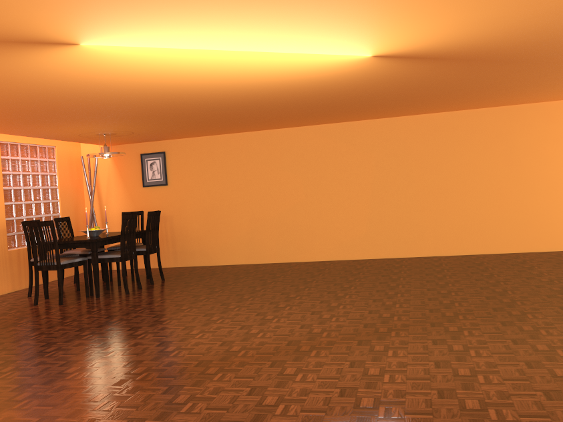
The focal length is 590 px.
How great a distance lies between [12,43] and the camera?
277 centimetres

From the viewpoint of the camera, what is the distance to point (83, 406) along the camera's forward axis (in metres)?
2.69

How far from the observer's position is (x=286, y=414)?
245cm

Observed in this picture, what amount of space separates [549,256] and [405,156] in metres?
1.94

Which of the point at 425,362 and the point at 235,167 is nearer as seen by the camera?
the point at 425,362

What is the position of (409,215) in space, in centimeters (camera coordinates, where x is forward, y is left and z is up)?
(725, -155, -5)

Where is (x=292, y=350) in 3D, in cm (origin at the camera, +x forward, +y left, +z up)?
(342, -6, -80)

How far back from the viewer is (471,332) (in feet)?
11.6

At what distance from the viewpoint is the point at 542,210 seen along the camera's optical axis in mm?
6917

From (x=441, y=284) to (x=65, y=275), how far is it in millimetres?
4858

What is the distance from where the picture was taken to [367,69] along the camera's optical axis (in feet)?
13.4

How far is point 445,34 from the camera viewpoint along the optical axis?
3.29m

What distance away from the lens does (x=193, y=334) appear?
396 cm

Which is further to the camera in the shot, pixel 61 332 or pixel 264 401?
pixel 61 332

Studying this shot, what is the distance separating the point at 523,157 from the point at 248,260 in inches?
140

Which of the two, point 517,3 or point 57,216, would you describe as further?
point 57,216

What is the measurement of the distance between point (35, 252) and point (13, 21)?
3.58 metres

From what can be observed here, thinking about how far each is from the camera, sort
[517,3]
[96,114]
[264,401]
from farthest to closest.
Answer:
1. [96,114]
2. [517,3]
3. [264,401]

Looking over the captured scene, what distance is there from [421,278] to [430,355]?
2.54 metres

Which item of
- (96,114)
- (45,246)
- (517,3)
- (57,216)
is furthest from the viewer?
(57,216)

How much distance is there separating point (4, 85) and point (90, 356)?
1791mm

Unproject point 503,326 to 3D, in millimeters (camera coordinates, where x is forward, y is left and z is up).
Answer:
(3658, -1343, -698)

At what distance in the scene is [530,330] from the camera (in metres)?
3.53
